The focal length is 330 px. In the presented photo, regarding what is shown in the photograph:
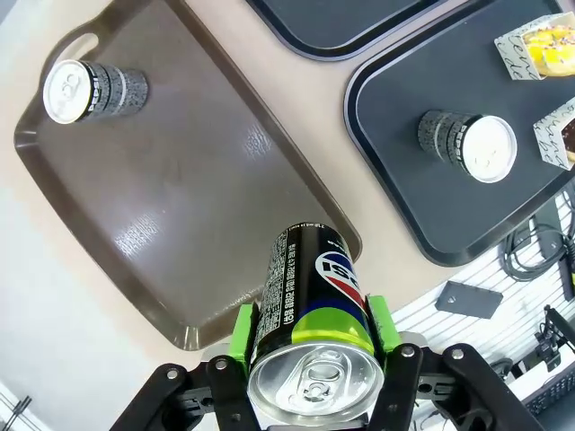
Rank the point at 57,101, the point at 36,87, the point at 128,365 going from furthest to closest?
the point at 128,365 > the point at 36,87 > the point at 57,101

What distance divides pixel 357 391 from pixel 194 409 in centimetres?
6.1

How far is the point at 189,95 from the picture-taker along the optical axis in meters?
0.312

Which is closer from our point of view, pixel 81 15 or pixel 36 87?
pixel 81 15

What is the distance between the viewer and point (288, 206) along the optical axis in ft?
1.162

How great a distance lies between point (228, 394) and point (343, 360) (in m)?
0.043

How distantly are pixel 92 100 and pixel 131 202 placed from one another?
0.556 ft

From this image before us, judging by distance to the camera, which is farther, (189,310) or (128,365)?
(128,365)

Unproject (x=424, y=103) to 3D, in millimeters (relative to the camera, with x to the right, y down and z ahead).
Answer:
(145, -123, 308)

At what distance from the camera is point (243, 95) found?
311mm

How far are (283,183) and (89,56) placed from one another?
10.81 inches

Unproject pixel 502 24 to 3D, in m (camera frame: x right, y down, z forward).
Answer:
(0.246, -0.224, 0.265)

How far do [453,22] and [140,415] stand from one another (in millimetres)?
401

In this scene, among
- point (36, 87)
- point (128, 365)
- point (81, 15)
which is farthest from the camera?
point (128, 365)

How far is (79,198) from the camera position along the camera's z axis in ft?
1.180

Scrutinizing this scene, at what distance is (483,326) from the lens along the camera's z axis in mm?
604

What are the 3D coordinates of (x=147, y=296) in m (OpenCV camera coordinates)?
(-0.187, 0.103, 0.403)

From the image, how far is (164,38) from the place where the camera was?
0.288 metres

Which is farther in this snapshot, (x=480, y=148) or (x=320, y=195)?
(x=320, y=195)

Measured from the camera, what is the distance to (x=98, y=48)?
0.290m

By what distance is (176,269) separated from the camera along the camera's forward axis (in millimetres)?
391

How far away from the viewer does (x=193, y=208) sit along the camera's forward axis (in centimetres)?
35.9

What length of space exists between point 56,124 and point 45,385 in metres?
0.652
